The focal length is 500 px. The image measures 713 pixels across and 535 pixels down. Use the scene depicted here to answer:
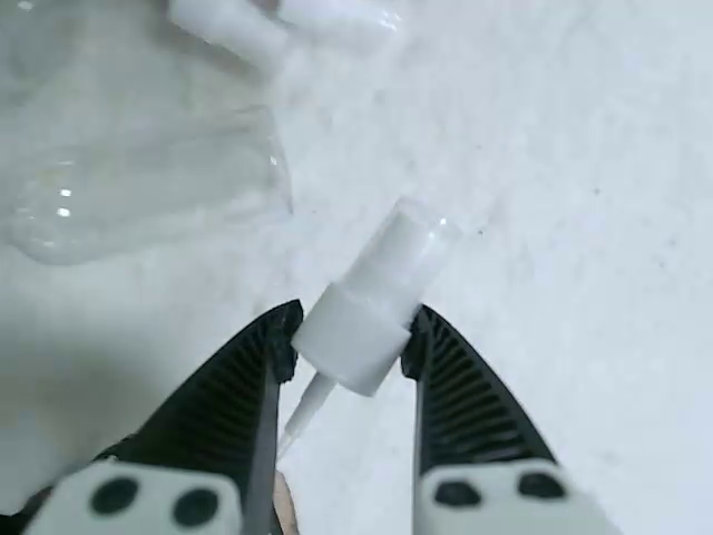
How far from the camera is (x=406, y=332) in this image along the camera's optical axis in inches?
4.82

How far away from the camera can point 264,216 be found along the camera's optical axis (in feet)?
0.67

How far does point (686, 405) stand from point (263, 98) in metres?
0.24

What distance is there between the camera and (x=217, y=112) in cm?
19.5

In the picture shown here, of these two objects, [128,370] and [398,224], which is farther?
[128,370]

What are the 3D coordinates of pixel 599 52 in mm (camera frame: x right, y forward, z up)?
(95, 205, 87)

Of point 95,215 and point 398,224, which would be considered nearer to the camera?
point 398,224

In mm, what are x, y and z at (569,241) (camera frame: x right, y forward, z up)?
(90, 221, 12)

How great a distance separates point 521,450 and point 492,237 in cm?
14.1

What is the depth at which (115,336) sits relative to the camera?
8.24 inches

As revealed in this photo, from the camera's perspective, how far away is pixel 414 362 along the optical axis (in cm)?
11.9

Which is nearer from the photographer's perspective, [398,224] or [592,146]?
[398,224]

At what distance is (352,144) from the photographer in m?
0.20

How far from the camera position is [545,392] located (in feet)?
0.78

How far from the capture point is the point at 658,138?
0.21 m

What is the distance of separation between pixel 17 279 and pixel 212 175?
88 mm

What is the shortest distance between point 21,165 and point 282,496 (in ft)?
0.58

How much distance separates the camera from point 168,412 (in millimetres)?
95

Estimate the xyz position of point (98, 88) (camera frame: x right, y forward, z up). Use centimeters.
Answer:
(-10.0, 19.0, 6.7)

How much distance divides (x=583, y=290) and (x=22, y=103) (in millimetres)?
241

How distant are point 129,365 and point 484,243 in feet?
0.52
